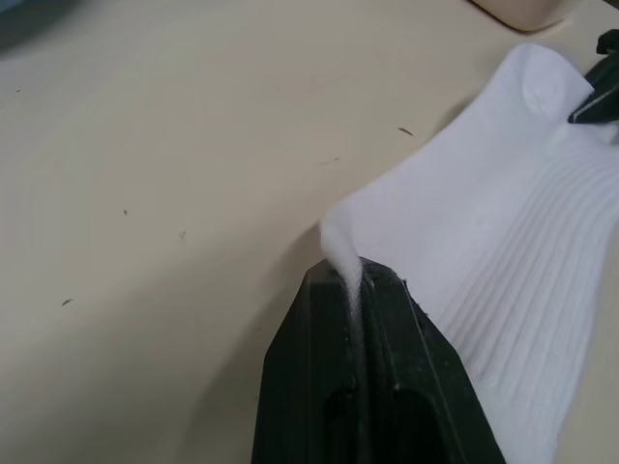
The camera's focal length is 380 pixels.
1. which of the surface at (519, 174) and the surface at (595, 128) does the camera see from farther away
surface at (595, 128)
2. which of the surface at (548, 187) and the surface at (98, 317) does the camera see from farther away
surface at (548, 187)
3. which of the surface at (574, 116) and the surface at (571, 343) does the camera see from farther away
surface at (574, 116)
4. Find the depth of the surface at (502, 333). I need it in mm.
102
